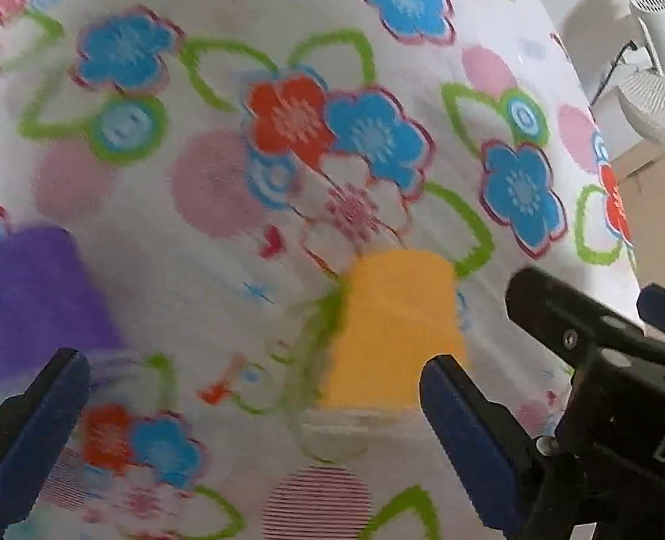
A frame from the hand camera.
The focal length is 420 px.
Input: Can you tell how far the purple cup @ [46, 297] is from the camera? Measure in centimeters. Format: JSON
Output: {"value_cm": 14.0}
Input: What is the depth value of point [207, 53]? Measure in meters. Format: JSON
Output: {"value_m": 0.243}
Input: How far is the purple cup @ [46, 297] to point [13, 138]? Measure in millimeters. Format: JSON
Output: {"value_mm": 144}
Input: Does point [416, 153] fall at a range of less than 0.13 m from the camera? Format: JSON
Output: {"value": false}
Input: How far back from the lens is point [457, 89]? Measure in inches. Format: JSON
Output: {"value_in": 11.1}
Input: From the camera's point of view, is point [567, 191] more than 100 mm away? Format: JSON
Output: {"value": true}
